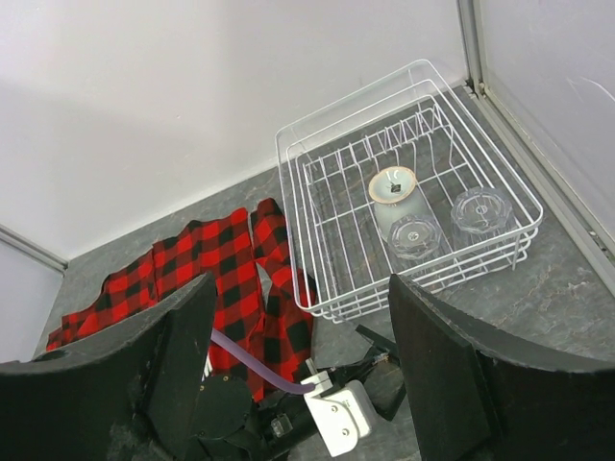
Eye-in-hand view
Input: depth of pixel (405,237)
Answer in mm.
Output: 474 mm
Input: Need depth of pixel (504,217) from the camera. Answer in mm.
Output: 431 mm
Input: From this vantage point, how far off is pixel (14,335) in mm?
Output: 924 mm
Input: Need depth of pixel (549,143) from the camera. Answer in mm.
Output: 581 mm
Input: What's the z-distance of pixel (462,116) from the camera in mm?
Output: 693 mm
